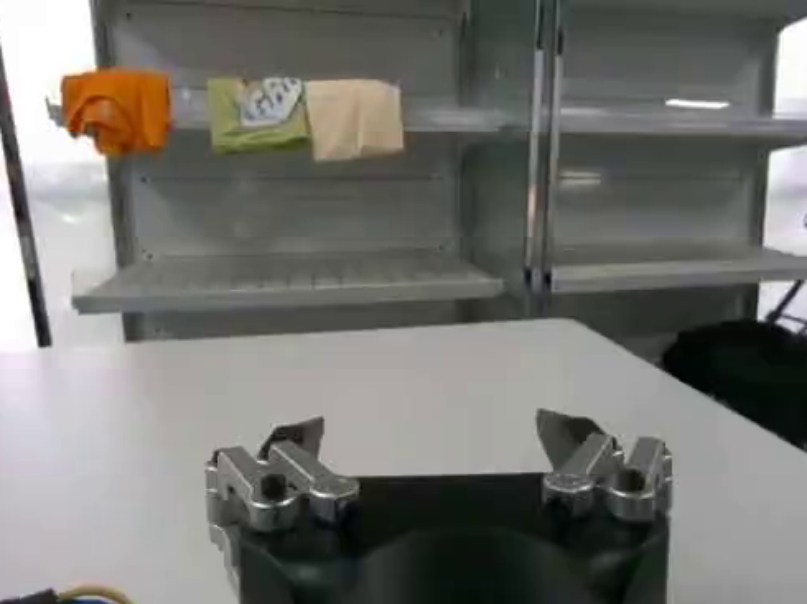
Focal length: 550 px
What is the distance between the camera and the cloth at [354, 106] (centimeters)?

Its depth is about 110.6 centimeters.

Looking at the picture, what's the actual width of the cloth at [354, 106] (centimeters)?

Close to 18.4 centimeters.

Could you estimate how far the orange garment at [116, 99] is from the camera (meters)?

1.013 meters.

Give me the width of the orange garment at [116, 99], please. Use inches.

Approximately 7.4 inches.

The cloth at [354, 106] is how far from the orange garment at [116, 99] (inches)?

Estimated: 17.6 inches.

